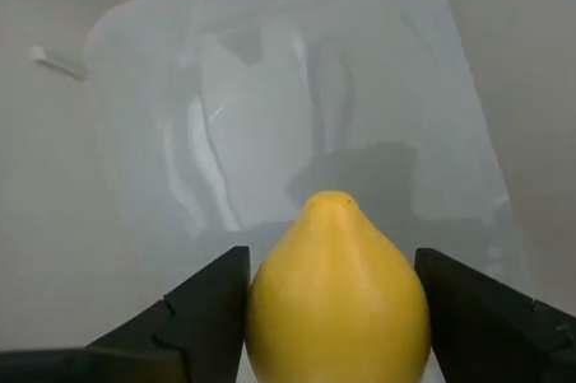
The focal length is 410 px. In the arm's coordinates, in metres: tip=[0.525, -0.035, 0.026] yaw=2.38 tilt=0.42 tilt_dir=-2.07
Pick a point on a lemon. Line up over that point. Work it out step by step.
Lemon: at (337, 308)
Where the gripper would land: (339, 270)
Gap right in the picture ≈ 0.001 m
Gap up in the picture ≈ -0.004 m
Picture right, in the arm's axes = (cos(yaw), sin(yaw)) = (cos(2.38), sin(2.38)) = (-0.724, 0.690)
Picture up, in the arm's axes = (-sin(yaw), cos(yaw)) = (-0.690, -0.724)
Move = gap right × picture right + gap up × picture up = 0.001 × (-0.724, 0.690) + (-0.004) × (-0.690, -0.724) = (0.002, 0.004) m
Goal = tip + move = (0.525, -0.035) + (0.002, 0.004) = (0.527, -0.031) m
Distance to move = √(0.002² + 0.004²) = 0.004 m
Lined up to begin with (within 0.02 m)? 0.004 < 0.02, so yes
